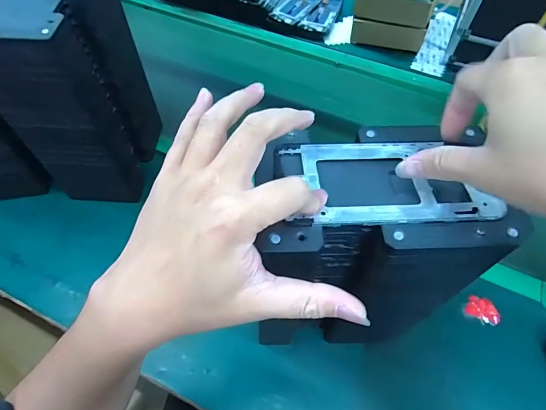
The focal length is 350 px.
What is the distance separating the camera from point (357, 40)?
2.706 ft

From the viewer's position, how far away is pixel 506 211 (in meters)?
0.243

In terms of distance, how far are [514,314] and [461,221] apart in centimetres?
31.8

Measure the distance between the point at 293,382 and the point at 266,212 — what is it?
0.319m

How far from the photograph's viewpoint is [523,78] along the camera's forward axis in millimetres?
176

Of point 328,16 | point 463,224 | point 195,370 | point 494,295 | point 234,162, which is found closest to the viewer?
point 234,162

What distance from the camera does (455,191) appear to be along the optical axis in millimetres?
258

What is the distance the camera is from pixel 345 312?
0.602ft

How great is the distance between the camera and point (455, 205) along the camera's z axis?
24.8cm

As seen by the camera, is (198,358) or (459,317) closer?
(198,358)

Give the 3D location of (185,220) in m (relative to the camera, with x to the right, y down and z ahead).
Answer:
(-0.048, 0.008, 0.192)

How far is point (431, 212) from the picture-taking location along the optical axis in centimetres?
24.1

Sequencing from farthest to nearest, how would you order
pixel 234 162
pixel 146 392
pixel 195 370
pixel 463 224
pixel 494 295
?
1. pixel 146 392
2. pixel 494 295
3. pixel 195 370
4. pixel 463 224
5. pixel 234 162

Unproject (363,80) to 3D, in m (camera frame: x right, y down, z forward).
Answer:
(0.189, -0.260, 0.737)

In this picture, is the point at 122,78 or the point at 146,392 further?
the point at 146,392

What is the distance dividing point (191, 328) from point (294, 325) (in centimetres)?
27.8

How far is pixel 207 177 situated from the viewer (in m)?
0.196

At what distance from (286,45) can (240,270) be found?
2.655ft

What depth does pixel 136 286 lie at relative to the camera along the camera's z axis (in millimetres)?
197

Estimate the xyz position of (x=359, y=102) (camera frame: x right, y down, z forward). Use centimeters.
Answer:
(18.2, -21.7, 74.1)

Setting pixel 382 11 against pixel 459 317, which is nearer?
pixel 459 317

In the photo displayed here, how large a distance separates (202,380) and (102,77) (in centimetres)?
41.6

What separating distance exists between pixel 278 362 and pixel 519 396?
296 mm
